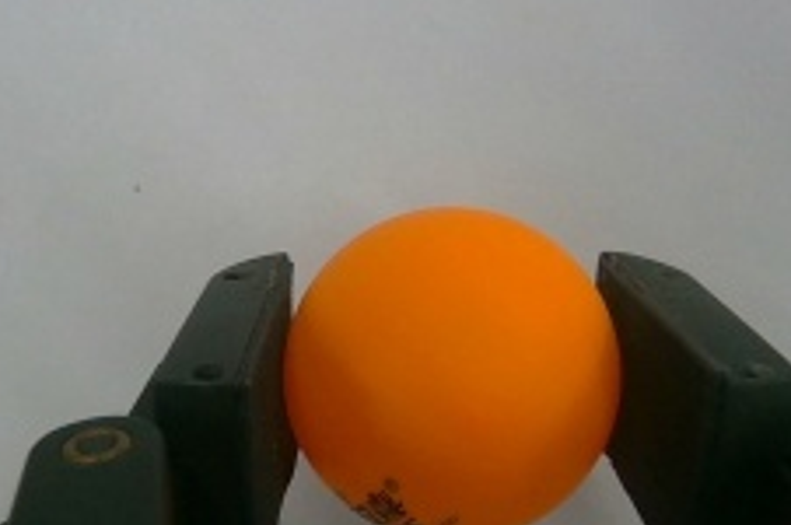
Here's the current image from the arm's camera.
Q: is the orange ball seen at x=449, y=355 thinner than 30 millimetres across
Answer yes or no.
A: No
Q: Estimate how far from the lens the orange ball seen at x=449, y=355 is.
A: Maybe 86 millimetres.
